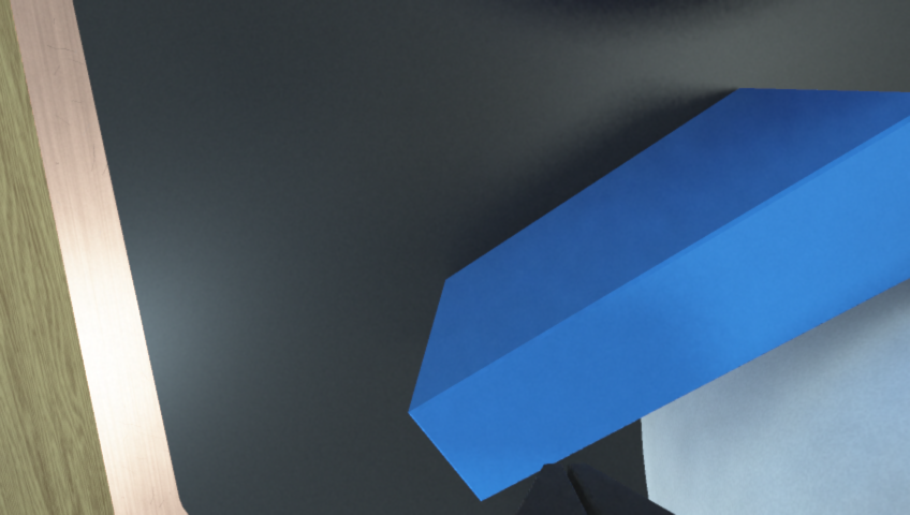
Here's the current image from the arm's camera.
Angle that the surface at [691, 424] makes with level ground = 86 deg
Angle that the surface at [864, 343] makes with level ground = 88 deg
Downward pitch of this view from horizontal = 72 deg
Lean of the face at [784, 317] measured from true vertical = 90 deg
